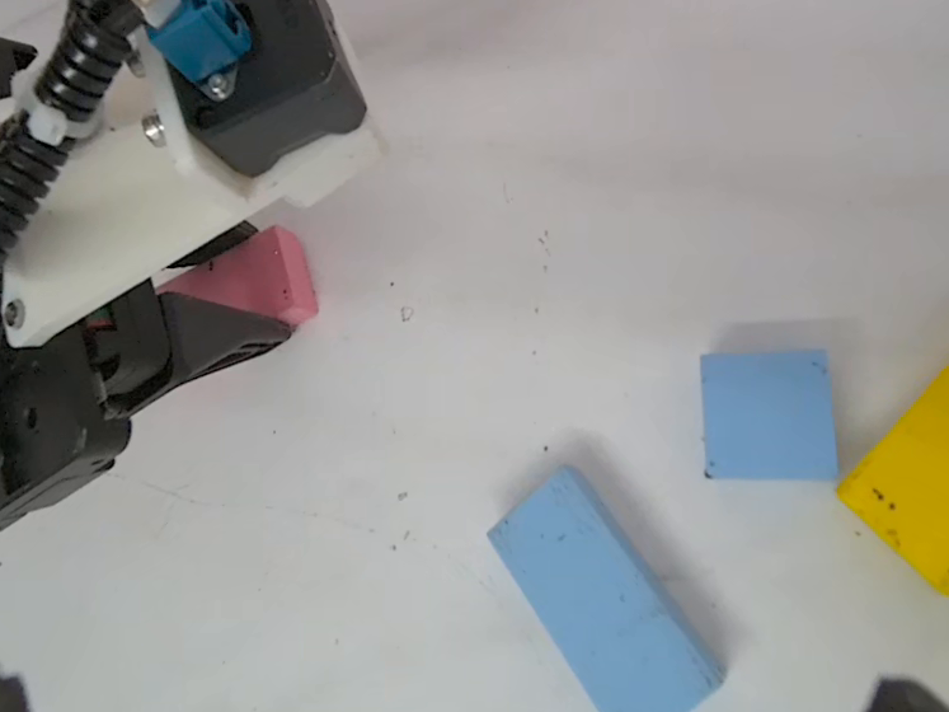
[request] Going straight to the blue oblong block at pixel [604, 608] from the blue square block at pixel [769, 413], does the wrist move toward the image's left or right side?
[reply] left
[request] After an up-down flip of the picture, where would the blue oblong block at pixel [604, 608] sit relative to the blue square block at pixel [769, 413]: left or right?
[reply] left
